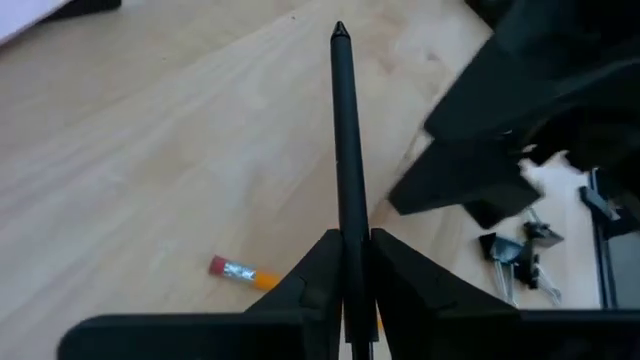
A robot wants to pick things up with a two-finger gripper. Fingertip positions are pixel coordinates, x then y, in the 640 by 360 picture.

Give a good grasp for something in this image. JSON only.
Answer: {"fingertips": [[477, 226], [541, 276]]}

